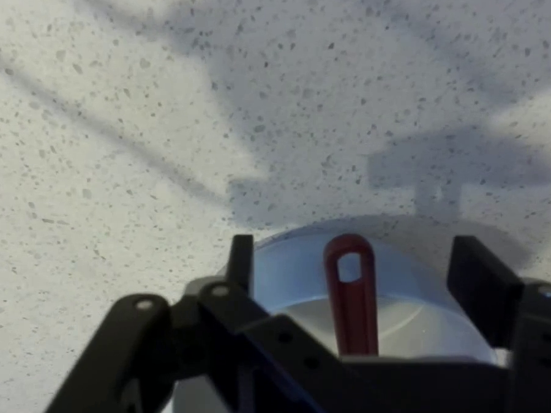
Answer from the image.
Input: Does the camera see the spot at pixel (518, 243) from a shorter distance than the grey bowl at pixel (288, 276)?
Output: no
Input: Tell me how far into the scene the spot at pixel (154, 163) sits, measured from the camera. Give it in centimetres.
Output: about 22.0 centimetres
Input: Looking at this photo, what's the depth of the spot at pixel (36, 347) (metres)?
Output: about 0.290 metres
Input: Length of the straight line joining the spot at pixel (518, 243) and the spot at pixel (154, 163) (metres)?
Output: about 0.219 metres
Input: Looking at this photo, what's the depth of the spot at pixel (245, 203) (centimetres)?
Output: about 23.9 centimetres
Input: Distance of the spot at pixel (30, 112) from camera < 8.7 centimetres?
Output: no
